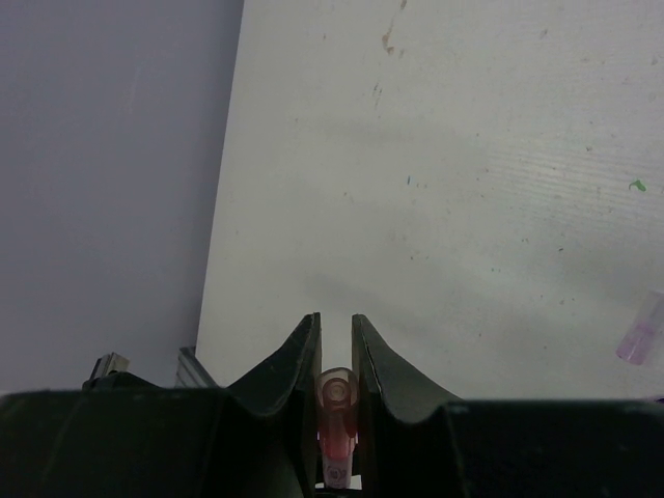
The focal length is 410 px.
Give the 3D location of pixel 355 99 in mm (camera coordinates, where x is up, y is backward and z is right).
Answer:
(147, -384, 14)

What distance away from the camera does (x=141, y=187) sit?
579 millimetres

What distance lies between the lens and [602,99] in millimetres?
231

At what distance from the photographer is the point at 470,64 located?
0.294 m

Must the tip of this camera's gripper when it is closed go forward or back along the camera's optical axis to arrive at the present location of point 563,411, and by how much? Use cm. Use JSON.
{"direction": "back", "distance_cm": 11.7}

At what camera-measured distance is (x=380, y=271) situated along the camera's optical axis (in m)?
0.360

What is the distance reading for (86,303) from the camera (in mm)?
578

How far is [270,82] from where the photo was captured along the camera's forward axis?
498 mm

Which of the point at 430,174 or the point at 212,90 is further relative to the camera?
the point at 212,90

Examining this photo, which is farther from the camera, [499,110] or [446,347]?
[446,347]

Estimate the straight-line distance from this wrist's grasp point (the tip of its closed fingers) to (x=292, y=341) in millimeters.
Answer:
41

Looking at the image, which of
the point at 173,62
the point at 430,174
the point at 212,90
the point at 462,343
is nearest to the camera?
the point at 462,343

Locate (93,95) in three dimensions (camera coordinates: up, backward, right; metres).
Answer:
(0.203, -0.513, -0.314)

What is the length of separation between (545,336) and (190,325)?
58.2 cm

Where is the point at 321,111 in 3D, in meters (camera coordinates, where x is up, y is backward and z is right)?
(0.149, -0.423, -0.020)

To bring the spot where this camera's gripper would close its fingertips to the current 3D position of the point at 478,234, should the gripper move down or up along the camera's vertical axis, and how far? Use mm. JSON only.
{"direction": "up", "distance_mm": 32}

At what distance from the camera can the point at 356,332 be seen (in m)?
0.121

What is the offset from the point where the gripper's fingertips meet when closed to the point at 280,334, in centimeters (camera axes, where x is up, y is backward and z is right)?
(-7.5, -32.8, -6.8)

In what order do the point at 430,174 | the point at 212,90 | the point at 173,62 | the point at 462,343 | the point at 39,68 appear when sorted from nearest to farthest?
the point at 462,343, the point at 430,174, the point at 39,68, the point at 173,62, the point at 212,90

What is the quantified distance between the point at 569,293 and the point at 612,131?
95 mm

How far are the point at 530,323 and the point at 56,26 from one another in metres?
0.591

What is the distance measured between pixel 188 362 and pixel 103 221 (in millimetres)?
256

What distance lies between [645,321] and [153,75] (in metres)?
0.602

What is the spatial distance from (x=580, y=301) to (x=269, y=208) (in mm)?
355

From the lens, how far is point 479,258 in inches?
11.34

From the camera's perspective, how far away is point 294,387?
0.265 feet

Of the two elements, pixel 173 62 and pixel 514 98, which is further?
pixel 173 62
